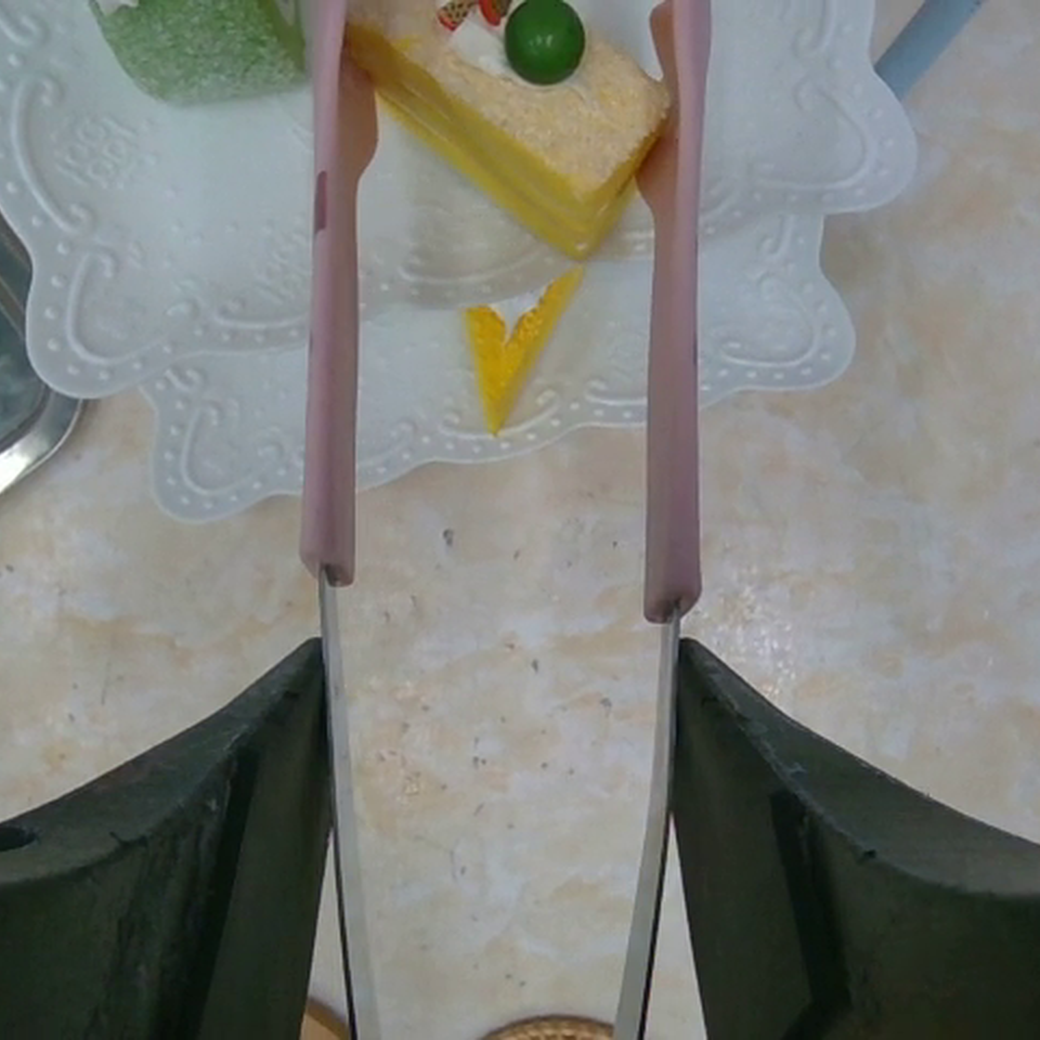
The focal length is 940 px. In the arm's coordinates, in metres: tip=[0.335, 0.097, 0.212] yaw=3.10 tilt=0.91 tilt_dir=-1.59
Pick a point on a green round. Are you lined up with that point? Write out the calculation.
Green round: pixel (540, 44)
Where the gripper would land if lowered straight down: (536, 606)
Offset right in the picture: about 0.005 m
Offset up in the picture: about 0.103 m
Picture right, in the arm's axes = (cos(yaw), sin(yaw)) = (cos(3.10), sin(3.10)) = (-0.999, 0.042)
Picture up, in the arm's axes = (-sin(yaw), cos(yaw)) = (-0.042, -0.999)
Move = offset right * picture right + offset up * picture up = 0.005 * (-0.999, 0.042) + 0.103 * (-0.042, -0.999) = (-0.009, -0.103) m
Goal = tip + move = (0.335, 0.097) + (-0.009, -0.103) = (0.326, -0.006) m
Length of the move = sqrt((-0.009)^2 + (-0.103)^2) = 0.103 m
Lined up (within 0.02 m)? 0.103 >= 0.02, so no
